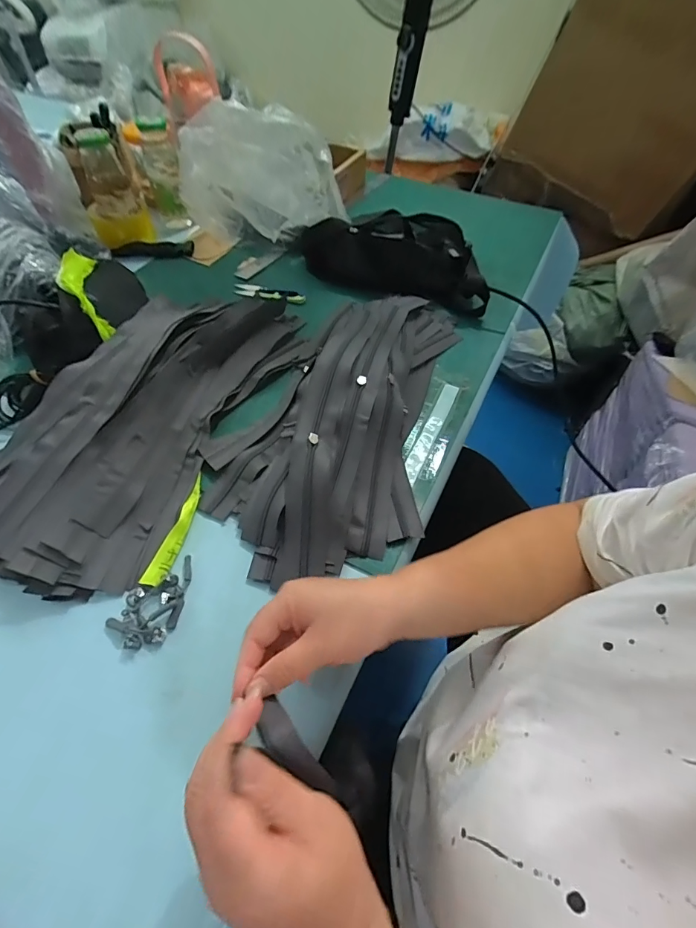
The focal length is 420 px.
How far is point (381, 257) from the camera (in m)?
0.65
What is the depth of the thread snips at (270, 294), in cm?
67.3
